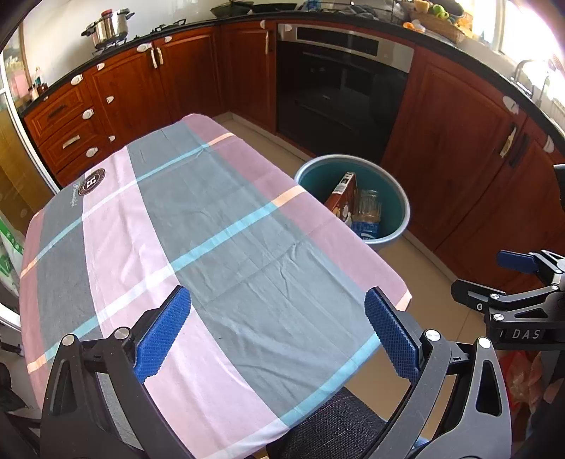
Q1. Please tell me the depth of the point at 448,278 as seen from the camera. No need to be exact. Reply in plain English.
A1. That's 70 cm.

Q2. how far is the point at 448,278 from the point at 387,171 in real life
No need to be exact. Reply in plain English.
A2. ~54 cm

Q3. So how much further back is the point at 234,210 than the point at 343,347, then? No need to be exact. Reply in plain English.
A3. 10 cm.

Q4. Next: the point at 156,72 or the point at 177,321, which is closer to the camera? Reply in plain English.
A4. The point at 177,321, I think.

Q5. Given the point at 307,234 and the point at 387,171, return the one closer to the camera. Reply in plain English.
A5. That would be the point at 307,234.

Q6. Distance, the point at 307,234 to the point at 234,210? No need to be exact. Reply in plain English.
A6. Best guess: 10 cm.

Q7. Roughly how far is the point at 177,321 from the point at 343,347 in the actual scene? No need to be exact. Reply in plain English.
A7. Just about 17 cm.

